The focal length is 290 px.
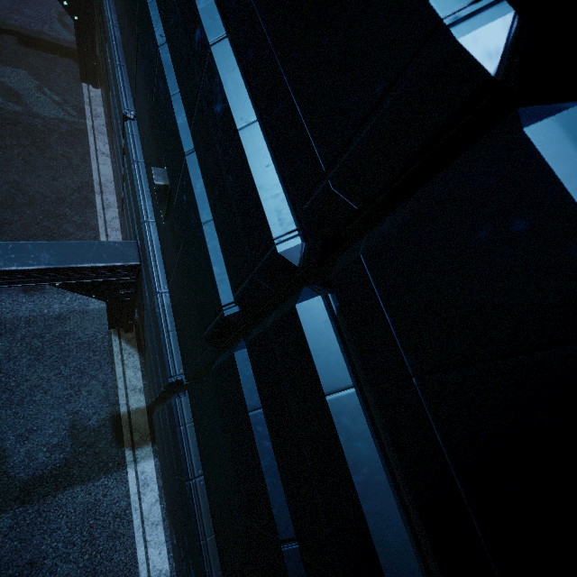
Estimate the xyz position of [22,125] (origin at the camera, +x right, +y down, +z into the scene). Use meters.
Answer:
(-10.40, -6.35, 11.27)

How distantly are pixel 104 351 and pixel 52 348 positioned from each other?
135cm

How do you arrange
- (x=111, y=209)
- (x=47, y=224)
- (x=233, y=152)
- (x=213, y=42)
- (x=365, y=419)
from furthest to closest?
(x=111, y=209) > (x=47, y=224) > (x=213, y=42) > (x=233, y=152) > (x=365, y=419)

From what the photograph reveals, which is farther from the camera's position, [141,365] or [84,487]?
[141,365]

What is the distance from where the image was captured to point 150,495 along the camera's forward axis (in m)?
8.45

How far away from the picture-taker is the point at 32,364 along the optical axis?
845cm

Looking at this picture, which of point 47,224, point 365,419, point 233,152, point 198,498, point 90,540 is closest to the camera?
point 365,419

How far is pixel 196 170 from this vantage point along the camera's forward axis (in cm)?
253

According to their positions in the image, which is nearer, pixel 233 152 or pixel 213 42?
pixel 233 152

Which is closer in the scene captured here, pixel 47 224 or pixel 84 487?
pixel 84 487

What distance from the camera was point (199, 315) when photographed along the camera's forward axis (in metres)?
2.71

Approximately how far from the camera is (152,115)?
4723mm

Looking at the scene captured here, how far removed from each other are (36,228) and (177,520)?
10320 millimetres

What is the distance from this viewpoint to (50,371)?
337 inches

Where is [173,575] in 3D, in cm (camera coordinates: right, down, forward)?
(-318, 794, 798)

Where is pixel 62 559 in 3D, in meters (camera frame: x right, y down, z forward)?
(-5.62, 6.75, 7.18)

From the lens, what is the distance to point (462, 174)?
680 millimetres

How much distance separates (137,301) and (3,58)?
44.2 ft

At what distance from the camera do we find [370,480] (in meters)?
1.09

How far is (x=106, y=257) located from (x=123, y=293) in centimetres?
148

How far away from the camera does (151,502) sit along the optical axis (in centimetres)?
839

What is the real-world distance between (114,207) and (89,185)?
1.30m

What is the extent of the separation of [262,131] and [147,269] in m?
4.64
